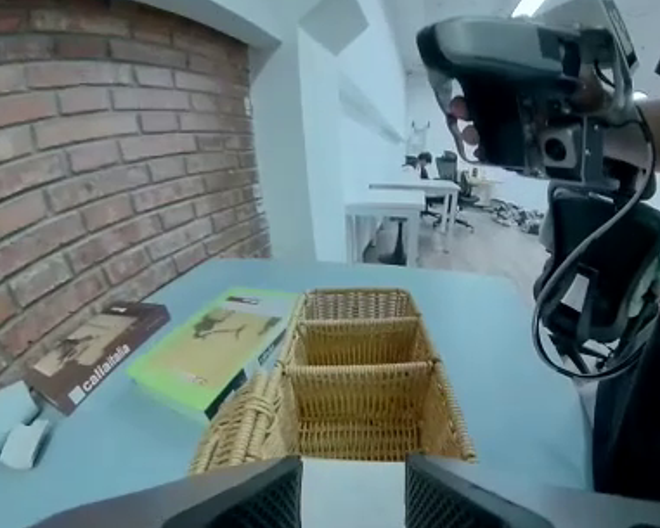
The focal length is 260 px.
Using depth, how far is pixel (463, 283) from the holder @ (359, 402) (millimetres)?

A string stretched from pixel (463, 283) to the holder @ (359, 402) would measure 402 mm.

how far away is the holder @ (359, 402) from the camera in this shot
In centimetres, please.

Along the camera's viewing axis, the holder @ (359, 402) is 19.8 cm out.

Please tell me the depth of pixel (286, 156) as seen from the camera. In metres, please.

From the viewpoint of this photo, pixel (286, 156) is 0.957 m away.

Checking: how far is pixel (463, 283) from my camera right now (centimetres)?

Pixel (463, 283) appears at a camera distance of 50.1 cm.

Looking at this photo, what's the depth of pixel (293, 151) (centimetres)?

Pixel (293, 151) lies at roughly 94.2 cm from the camera.

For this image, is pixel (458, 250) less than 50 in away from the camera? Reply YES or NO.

NO

